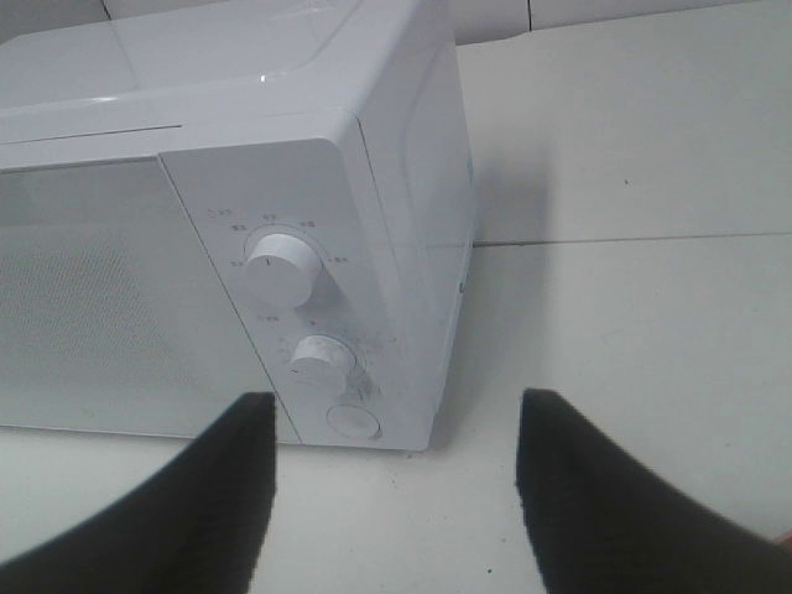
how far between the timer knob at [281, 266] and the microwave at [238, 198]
Roughly 3.9 cm.
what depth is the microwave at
Roughly 30.2 cm from the viewpoint.
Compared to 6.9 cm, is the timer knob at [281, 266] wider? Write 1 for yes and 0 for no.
0
